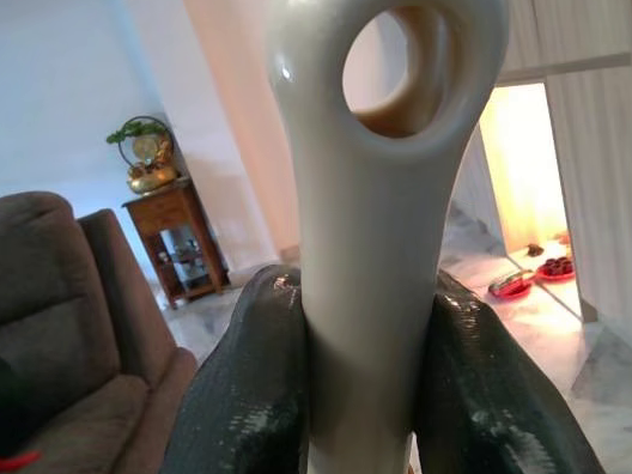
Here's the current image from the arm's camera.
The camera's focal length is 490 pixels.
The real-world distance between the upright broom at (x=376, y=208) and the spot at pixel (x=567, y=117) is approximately 135 centimeters.
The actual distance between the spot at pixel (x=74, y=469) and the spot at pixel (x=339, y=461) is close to 88 centimeters.
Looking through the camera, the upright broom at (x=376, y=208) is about 6 centimeters away.
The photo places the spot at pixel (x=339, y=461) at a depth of 8 centimeters.
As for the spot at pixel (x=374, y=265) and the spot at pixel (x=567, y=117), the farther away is the spot at pixel (x=567, y=117).
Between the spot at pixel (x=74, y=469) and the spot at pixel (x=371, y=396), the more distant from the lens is the spot at pixel (x=74, y=469).
